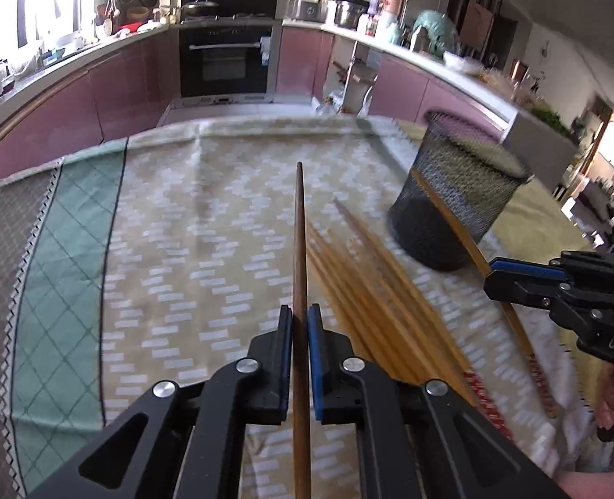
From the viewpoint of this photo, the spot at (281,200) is 8in away.
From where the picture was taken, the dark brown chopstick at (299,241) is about 6in away.
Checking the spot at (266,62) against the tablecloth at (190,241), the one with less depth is the tablecloth at (190,241).
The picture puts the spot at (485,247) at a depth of 9in.
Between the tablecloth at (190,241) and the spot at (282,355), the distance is 5in.
